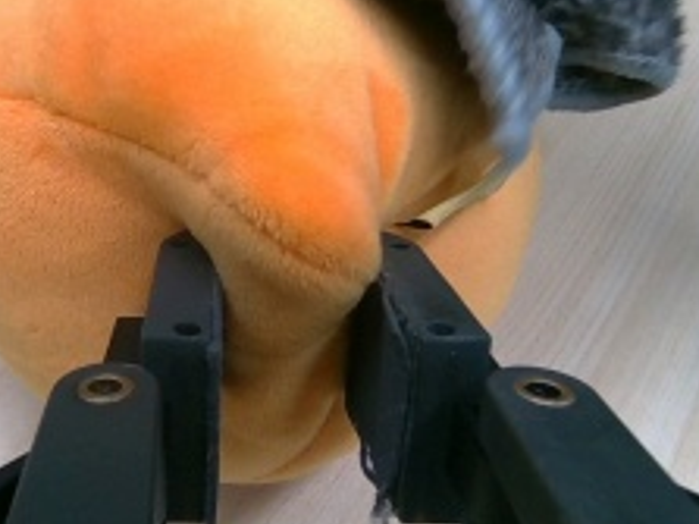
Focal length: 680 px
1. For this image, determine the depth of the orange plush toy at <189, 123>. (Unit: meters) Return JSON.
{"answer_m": 0.089}
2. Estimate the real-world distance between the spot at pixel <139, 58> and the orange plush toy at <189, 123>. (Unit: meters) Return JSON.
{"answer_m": 0.022}
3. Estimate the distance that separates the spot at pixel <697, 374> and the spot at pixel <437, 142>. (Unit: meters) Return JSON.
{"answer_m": 0.134}
